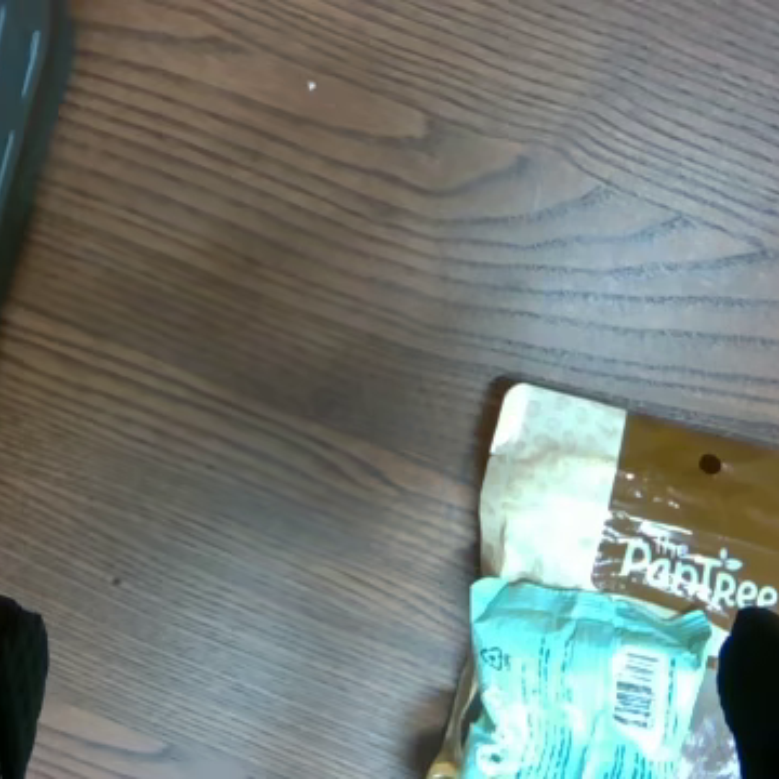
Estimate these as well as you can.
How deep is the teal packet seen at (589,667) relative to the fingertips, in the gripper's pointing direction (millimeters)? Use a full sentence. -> For the fingertips to be even with the teal packet seen at (589,667), the arm must advance 101 millimeters.
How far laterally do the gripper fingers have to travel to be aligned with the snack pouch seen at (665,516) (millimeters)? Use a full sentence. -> The side offset from the fingertips to the snack pouch seen at (665,516) works out to 102 millimeters to the right.
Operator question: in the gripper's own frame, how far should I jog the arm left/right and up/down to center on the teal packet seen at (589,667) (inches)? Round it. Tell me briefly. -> You'd move 3 inches to the right and 5 inches down.
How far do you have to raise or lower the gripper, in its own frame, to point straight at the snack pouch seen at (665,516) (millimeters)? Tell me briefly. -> You'd move 73 millimeters down.
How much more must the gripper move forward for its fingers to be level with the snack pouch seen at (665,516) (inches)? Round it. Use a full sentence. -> In the gripper's forward direction, the gap from the tips to the snack pouch seen at (665,516) measures 5 inches.
